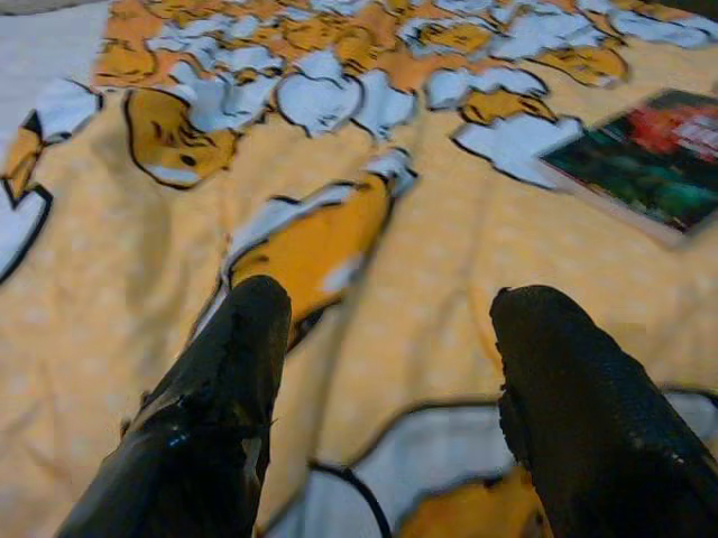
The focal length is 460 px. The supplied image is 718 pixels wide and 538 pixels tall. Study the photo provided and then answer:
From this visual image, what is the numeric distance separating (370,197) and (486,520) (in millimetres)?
226

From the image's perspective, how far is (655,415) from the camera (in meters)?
0.061

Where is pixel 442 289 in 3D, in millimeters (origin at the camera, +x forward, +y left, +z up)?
(305, -57, -16)

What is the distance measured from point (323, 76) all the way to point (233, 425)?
0.543m

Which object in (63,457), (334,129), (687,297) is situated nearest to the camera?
(63,457)

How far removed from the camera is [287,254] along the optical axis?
31.8 cm

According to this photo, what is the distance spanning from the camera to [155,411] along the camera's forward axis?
0.204 ft

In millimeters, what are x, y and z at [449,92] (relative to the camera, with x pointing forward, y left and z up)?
(501, -101, 192)

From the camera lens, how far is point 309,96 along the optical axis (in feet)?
1.665

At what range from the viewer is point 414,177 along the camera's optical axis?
38.3 cm

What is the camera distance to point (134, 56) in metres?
0.697

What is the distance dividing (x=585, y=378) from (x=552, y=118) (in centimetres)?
44.6

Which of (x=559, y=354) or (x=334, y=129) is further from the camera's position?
(x=334, y=129)

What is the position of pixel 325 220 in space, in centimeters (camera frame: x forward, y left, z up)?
(34.1, 2.4, 3.4)

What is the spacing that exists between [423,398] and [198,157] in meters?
0.300

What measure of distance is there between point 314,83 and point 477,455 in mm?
437

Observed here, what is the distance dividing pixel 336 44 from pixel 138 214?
16.62 inches

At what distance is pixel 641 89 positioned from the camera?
48.9 centimetres

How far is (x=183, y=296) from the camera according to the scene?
0.301 m

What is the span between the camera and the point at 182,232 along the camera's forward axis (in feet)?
1.141

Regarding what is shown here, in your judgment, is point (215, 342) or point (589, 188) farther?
point (589, 188)

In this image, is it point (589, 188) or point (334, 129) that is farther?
point (334, 129)

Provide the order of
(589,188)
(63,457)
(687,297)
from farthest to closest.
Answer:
(589,188), (687,297), (63,457)
